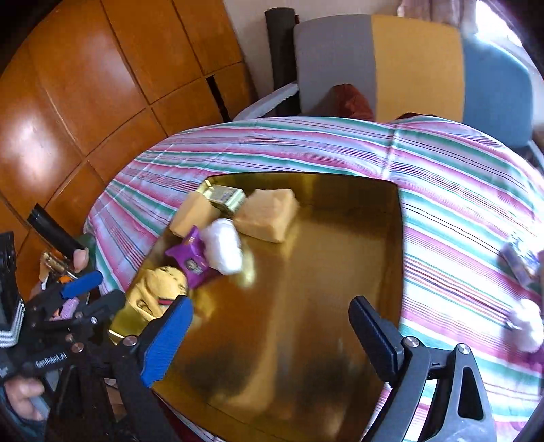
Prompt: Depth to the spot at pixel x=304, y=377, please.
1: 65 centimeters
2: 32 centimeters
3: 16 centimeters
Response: 3

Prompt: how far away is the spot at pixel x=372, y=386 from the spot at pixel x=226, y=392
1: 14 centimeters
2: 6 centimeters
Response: 1

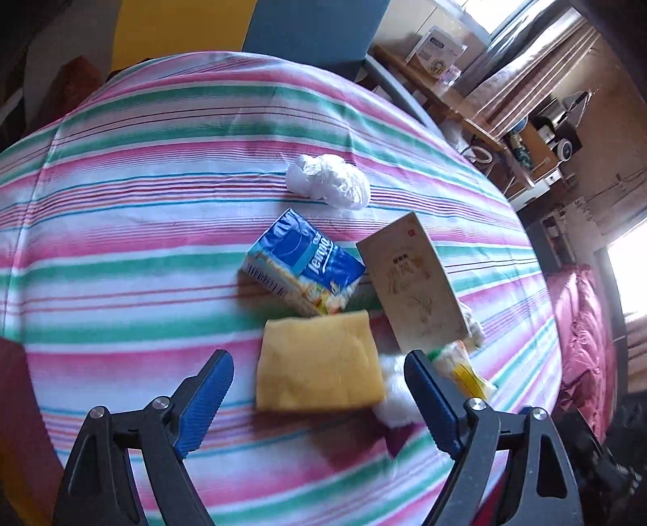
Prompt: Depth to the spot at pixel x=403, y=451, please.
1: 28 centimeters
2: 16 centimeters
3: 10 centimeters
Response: 2

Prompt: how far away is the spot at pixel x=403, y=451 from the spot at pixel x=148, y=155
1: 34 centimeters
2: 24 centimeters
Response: 1

